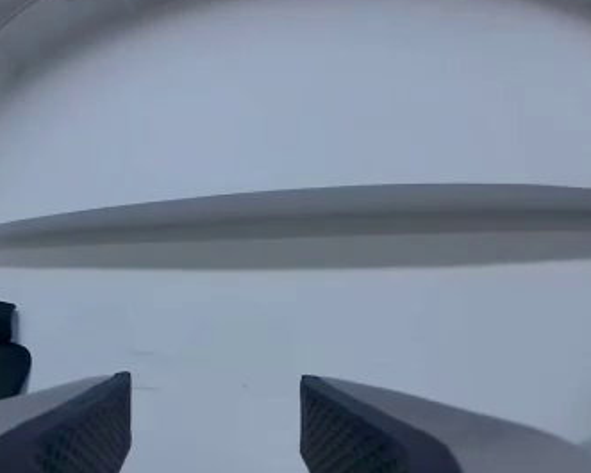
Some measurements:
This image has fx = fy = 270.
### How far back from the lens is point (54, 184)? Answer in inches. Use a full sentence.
Point (54, 184) sits 28.4 inches from the camera.

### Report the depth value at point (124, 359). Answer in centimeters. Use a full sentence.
Point (124, 359) lies at roughly 62.7 centimeters from the camera.

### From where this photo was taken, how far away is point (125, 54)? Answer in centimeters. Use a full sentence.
Relative to the camera, point (125, 54) sits at a depth of 105.2 centimeters.

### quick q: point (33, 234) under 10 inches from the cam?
no

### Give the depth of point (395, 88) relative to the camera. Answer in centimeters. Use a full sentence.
Point (395, 88) sits 77.4 centimeters from the camera.

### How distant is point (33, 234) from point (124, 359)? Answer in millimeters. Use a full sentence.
A string stretched from point (124, 359) to point (33, 234) would measure 718 millimeters.

